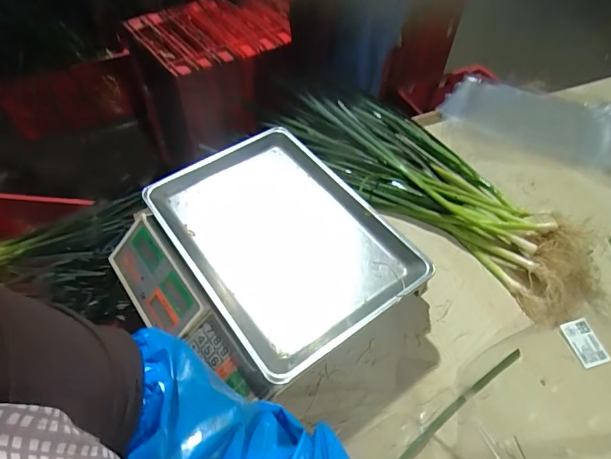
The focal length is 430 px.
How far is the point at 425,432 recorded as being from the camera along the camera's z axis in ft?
1.672

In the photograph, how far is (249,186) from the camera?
24.94 inches

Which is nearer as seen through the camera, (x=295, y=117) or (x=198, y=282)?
(x=198, y=282)

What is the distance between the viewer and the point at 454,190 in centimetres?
70.0

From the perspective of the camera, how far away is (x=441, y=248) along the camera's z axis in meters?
0.665

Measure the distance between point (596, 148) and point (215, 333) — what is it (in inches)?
29.96

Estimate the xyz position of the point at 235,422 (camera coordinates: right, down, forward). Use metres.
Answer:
(-0.050, 0.137, 0.303)

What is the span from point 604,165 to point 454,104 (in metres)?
0.289

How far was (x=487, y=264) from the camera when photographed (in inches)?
25.74

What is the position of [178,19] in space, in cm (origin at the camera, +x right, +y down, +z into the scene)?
(-40.5, -66.7, 136.3)

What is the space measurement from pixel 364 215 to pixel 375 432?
27.1 centimetres

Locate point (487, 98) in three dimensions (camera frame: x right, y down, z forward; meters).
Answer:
(0.374, -0.269, 0.903)

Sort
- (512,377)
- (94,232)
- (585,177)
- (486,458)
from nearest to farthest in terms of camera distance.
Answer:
(486,458) < (512,377) < (585,177) < (94,232)

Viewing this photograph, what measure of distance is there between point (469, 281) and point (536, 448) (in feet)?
0.732

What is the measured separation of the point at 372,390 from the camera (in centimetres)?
54.0

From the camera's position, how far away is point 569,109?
0.881m

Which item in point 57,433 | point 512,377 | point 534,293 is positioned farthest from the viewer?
point 534,293

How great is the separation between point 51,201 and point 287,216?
1011mm

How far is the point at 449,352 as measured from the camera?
57.1cm

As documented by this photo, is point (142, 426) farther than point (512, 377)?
No

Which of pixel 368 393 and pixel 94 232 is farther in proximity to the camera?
pixel 94 232

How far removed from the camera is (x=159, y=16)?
1.342 meters

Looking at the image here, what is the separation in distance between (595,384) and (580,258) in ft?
0.540
